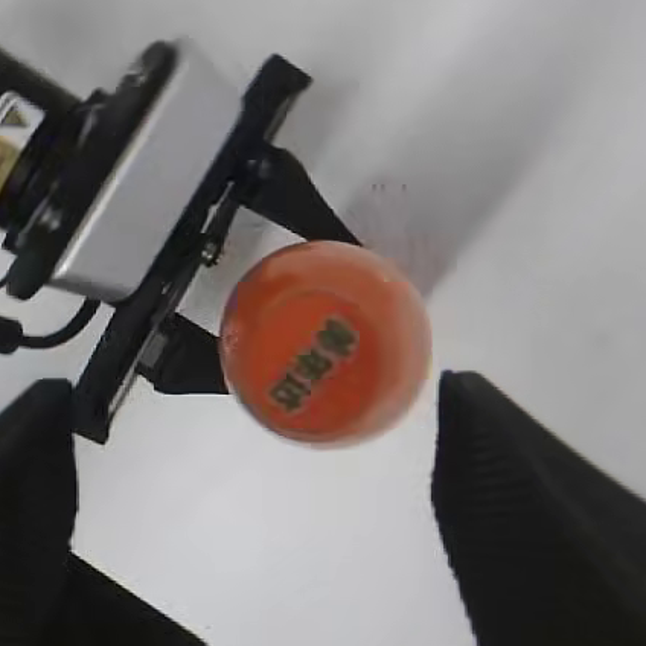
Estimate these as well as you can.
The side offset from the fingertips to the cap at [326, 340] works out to 0.015 metres right.
